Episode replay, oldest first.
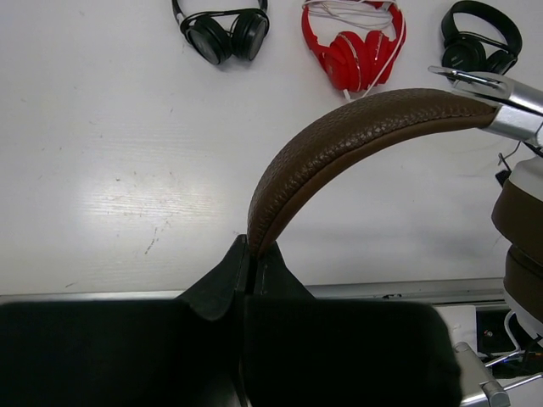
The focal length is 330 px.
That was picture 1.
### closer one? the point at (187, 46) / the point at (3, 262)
The point at (3, 262).

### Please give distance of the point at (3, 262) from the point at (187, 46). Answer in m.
About 0.408 m.

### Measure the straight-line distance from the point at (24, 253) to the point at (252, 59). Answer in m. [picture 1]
About 0.436 m.

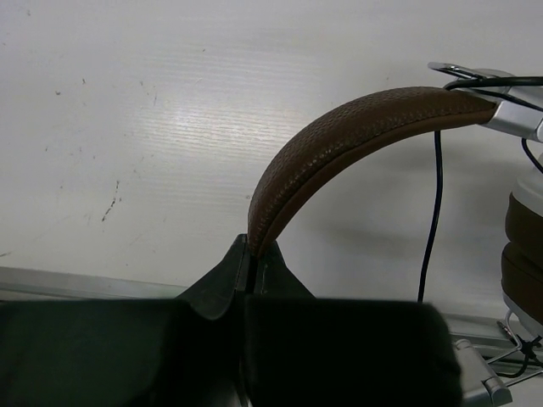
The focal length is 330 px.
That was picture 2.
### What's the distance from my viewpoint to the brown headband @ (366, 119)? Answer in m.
About 0.100 m.

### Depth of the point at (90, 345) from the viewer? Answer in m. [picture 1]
About 0.031 m.

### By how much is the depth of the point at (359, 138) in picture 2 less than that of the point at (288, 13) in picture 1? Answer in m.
0.460 m.

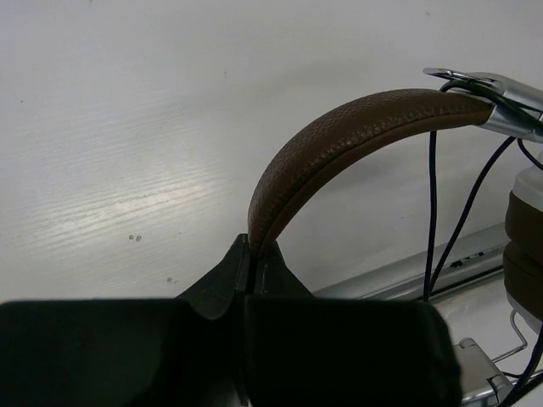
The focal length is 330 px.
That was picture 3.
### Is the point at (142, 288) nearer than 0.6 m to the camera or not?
Yes.

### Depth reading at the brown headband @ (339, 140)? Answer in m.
About 0.103 m.

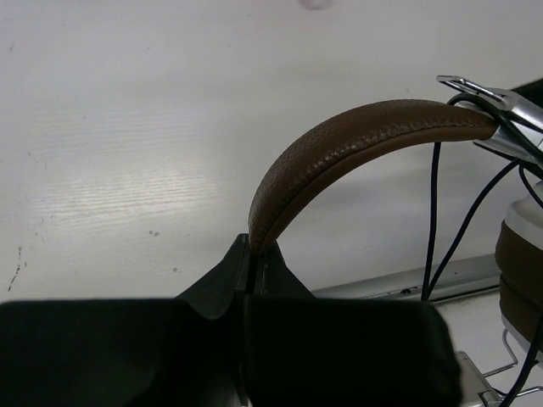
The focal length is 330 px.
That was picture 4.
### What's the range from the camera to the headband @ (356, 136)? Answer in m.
About 0.101 m.

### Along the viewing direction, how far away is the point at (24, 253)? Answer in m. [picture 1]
About 0.453 m.

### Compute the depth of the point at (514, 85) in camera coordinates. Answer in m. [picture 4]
About 0.388 m.

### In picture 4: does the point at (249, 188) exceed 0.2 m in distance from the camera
Yes.

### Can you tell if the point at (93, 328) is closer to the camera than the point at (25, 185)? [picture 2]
Yes.

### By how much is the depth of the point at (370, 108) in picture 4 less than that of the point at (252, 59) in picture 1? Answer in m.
0.422 m.

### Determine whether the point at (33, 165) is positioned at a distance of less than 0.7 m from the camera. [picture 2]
Yes.

